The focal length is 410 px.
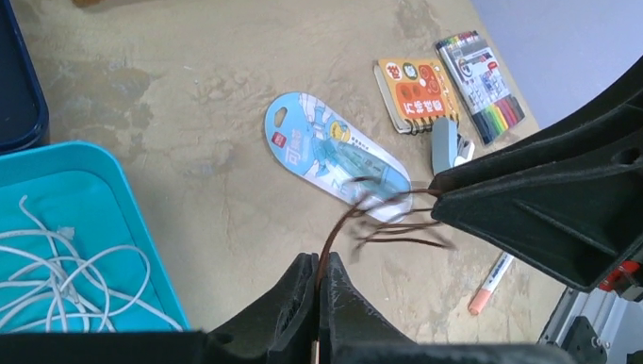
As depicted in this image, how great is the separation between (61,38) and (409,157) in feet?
1.03

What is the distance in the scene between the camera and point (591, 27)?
1.753 ft

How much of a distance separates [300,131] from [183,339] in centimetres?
33.3

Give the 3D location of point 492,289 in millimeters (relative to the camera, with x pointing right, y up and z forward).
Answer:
(187, -117, 429)

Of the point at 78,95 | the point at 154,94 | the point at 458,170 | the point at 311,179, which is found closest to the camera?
the point at 458,170

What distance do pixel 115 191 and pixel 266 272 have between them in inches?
4.71

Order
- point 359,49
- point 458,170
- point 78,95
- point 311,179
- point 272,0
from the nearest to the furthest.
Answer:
1. point 458,170
2. point 78,95
3. point 311,179
4. point 272,0
5. point 359,49

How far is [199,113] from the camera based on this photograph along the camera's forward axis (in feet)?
1.05

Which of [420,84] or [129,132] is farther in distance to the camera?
[420,84]

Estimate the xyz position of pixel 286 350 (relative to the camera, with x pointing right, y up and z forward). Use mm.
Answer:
(-5, -25, 61)

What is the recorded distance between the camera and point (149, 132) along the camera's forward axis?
0.29m

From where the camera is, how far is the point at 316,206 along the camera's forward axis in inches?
13.81

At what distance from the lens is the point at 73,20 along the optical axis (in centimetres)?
28.9

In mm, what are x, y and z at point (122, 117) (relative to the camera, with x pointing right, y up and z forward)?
(-138, 45, 288)

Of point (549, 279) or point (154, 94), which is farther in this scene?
point (549, 279)

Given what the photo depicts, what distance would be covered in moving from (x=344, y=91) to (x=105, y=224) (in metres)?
0.24

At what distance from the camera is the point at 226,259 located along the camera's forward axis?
29.8 centimetres

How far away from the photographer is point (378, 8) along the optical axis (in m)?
0.47

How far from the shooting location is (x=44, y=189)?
250mm

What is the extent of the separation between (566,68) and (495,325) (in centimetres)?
39.2

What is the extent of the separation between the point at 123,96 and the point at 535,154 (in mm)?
267

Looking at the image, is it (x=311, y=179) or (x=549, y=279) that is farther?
(x=549, y=279)

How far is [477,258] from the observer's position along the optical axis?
1.459ft
